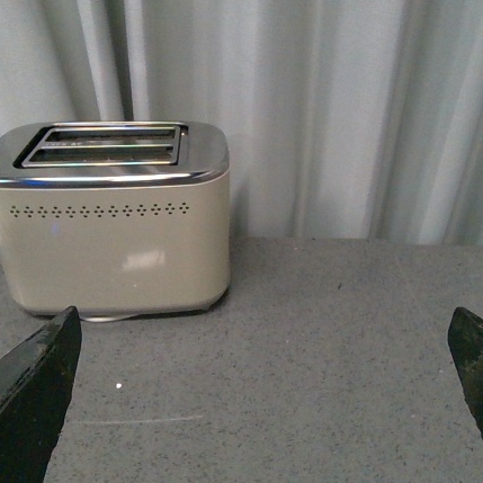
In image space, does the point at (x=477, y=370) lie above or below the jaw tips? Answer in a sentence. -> The point at (x=477, y=370) appears below the jaw tips in the shot.
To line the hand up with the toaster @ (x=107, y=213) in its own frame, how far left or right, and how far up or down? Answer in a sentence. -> In the gripper's own frame, pointing the fingers straight at the toaster @ (x=107, y=213) calls for a shift of 114 mm to the left and 137 mm down.
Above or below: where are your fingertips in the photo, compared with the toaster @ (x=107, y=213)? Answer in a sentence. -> In the photo, the fingertips are below the toaster @ (x=107, y=213).
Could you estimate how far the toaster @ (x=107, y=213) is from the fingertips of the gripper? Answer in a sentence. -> From the end effector fingertips to the toaster @ (x=107, y=213) it is 341 mm.
